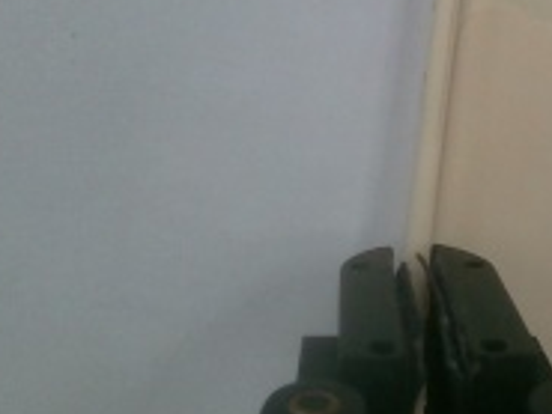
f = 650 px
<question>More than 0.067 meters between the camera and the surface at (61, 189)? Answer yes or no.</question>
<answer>Yes.</answer>
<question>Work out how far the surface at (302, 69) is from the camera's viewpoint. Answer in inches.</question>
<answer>5.0 inches.</answer>
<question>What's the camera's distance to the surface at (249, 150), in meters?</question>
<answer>0.122 meters.</answer>
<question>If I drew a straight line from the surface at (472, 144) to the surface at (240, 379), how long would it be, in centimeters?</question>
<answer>5.5 centimeters.</answer>
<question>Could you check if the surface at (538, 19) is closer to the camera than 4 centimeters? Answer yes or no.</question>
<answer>No.</answer>
